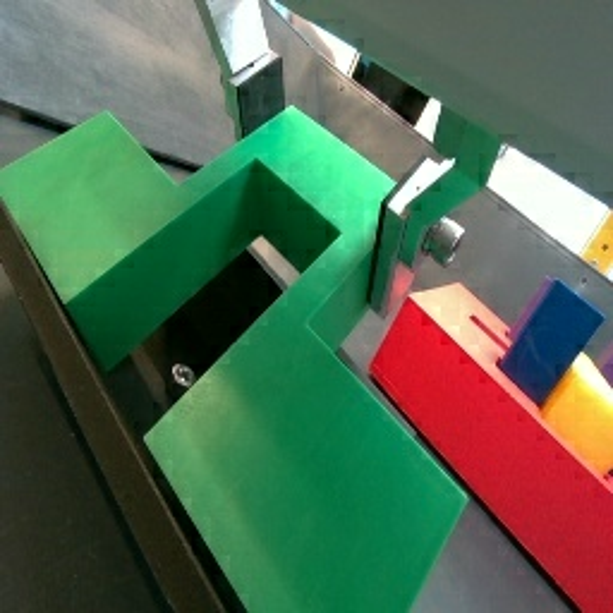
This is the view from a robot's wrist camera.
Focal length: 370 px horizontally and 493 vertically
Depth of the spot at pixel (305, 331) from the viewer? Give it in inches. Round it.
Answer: roughly 4 inches
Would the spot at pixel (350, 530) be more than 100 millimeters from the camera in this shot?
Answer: no
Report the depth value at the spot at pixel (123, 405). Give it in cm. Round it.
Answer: roughly 12 centimeters
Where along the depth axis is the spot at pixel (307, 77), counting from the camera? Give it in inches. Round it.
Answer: roughly 23 inches
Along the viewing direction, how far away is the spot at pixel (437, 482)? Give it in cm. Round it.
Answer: roughly 8 centimeters
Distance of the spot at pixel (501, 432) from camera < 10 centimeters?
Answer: no
